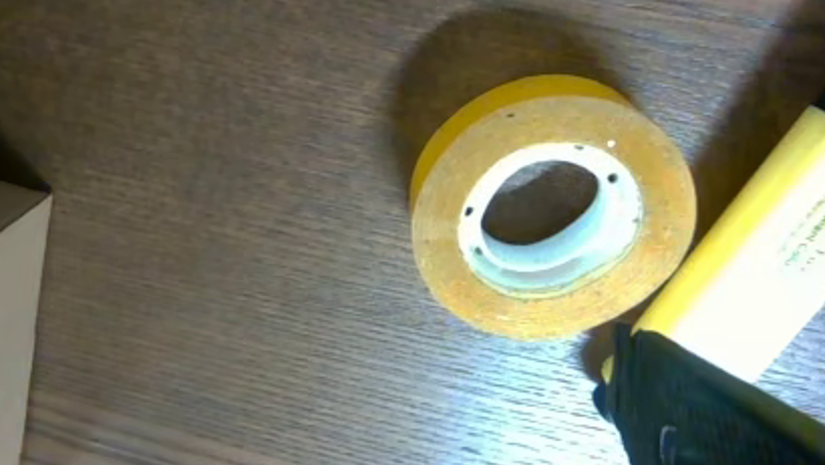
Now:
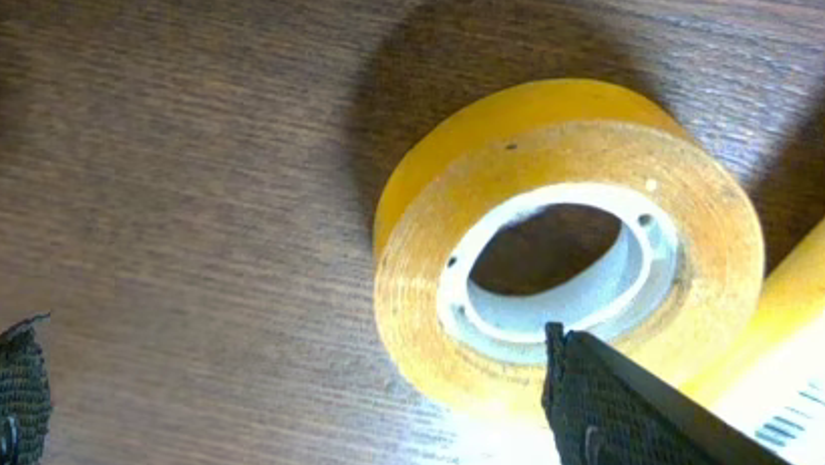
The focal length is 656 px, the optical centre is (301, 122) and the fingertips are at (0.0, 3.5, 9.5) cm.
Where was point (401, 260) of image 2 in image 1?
[432, 205]
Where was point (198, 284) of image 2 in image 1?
[272, 237]
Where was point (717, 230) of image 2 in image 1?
[660, 178]
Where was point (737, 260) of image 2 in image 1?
[677, 202]
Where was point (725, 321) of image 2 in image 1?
[671, 249]
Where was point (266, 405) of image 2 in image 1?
[321, 341]
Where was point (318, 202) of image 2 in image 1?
[368, 170]
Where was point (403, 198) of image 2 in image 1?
[432, 157]
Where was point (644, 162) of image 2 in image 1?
[606, 126]
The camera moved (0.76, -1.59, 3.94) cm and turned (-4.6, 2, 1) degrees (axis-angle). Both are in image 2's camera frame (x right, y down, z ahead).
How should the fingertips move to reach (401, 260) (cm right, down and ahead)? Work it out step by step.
Match in image 1: (432, 205)
Lens distortion: small
With the camera's turn undone = (432, 205) rotated by (4.6, -2, -1) degrees = (408, 149)
Parallax in y = 149 − 260 = -111 px
Pixels from centre = 149 − 122 = 27 px
Depth = (focal length × move down − pixels from centre × move ahead) / parallax = (656 × (-1.59) − 27 × 3.94) / (-111) = (-1043.04 − 106.38) / (-111) = -1149.42 / (-111) = 10.4 cm
Right of the camera = (x − centre x) × depth / focal length = (401 − 301) × 10.4 / 656 = 1.6 cm
Down from the camera = (y − centre y) × depth / focal length = (260 − 122) × 10.4 / 656 = 2.2 cm
From the fingertips = (right, down, depth) − fingertips = (1.6, 2.2, 10.4) − (0.0, 3.5, 9.5) = (1.6, -1.3, 0.9) cm
Would the fingertips close on that exact spot? maybe
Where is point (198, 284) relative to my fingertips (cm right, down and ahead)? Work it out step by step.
Match in image 1: (272, 237)
Lens distortion: small
With the camera's turn undone = (272, 237) rotated by (4.6, -2, -1) degrees = (251, 184)
Parallax in y = 184 − 284 = -100 px
Pixels from centre = 184 − 122 = 62 px
Depth = (focal length × move down − pixels from centre × move ahead) / parallax = (656 × (-1.59) − 62 × 3.94) / (-100) = (-1043.04 − 244.28) / (-100) = -1287.32 / (-100) = 12.9 cm
Right of the camera = (x − centre x) × depth / focal length = (198 − 301) × 12.9 / 656 = -2.0 cm
Down from the camera = (y − centre y) × depth / focal length = (284 − 122) × 12.9 / 656 = 3.2 cm
From the fingertips = (right, down, depth) − fingertips = (-2.0, 3.2, 12.9) − (0.0, 3.5, 9.5) = (-2.0, -0.3, 3.4) cm
Would the fingertips close on that exact spot? no
